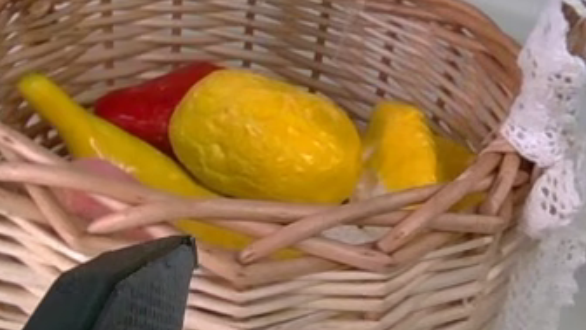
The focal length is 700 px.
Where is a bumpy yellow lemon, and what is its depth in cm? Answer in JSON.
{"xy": [260, 138], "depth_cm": 23.9}
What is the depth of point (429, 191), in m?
0.165
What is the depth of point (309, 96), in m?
0.252
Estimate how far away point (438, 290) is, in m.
0.181
